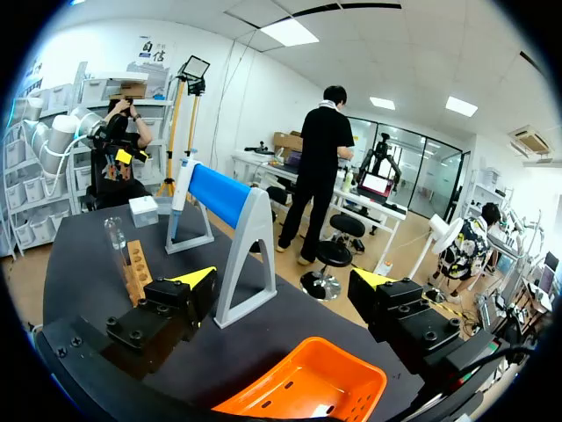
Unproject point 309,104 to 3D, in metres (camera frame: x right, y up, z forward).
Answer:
(0.590, 2.389, 3.898)

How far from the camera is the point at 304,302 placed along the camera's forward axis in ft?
1.31

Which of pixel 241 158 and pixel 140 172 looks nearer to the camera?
pixel 140 172

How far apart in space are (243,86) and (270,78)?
621 mm

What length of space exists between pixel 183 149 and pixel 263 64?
2.03 metres

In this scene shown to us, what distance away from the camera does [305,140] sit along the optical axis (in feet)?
5.07

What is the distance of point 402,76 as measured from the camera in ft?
6.50

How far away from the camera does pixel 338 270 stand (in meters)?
1.75

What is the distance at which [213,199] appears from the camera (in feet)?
1.05

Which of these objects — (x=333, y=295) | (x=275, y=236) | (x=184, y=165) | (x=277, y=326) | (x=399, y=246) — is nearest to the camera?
(x=277, y=326)

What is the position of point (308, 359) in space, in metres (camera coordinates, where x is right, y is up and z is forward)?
(0.041, -0.259, 0.231)

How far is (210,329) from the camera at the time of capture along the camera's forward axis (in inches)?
11.12

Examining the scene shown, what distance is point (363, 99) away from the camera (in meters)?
3.89

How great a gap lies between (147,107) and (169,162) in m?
0.87

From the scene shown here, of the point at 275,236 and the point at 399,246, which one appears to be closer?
the point at 275,236

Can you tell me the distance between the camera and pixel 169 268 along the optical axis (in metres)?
0.40

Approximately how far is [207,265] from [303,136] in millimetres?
1400

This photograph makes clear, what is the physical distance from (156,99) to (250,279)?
195.5 centimetres

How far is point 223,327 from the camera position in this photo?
29.3cm

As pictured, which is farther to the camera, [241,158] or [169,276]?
[241,158]

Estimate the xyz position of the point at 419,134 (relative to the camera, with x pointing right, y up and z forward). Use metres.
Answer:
(3.916, 2.045, 4.052)

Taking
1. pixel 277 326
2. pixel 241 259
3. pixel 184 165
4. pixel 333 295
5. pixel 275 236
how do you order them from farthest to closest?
pixel 275 236, pixel 333 295, pixel 184 165, pixel 277 326, pixel 241 259

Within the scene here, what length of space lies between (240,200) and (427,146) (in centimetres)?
581.0
